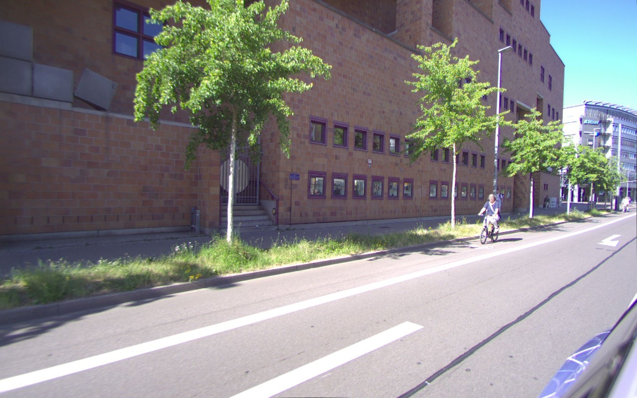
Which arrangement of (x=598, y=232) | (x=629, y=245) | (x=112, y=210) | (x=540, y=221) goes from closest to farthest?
1. (x=112, y=210)
2. (x=629, y=245)
3. (x=598, y=232)
4. (x=540, y=221)

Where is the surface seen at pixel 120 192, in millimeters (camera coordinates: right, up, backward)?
(-5435, 85, -9243)

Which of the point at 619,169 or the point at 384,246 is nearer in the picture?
the point at 384,246

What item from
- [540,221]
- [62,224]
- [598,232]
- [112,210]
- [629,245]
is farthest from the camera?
[540,221]

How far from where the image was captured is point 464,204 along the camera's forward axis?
20104 mm

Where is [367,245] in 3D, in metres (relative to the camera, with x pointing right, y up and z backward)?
(1.49, -1.37, -9.26)

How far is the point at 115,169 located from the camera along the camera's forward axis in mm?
9139

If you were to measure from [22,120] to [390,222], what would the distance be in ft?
43.4

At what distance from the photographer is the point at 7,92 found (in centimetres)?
770

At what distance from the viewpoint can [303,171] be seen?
12109 mm

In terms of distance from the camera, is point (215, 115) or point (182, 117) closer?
point (215, 115)

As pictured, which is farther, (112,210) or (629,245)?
(629,245)

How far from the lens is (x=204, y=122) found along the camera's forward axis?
279 inches

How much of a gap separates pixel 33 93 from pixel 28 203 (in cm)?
258

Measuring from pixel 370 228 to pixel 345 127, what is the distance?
4.13m

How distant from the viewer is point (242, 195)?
11.9 m

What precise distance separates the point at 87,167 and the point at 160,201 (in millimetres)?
2029

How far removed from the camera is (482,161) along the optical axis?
2224 centimetres

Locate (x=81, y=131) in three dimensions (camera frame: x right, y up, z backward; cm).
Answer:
(-610, 160, -863)

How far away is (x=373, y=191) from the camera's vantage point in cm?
1473

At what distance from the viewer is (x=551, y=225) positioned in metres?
18.8

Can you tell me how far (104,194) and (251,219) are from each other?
14.4 ft

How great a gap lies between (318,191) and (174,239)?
5714mm
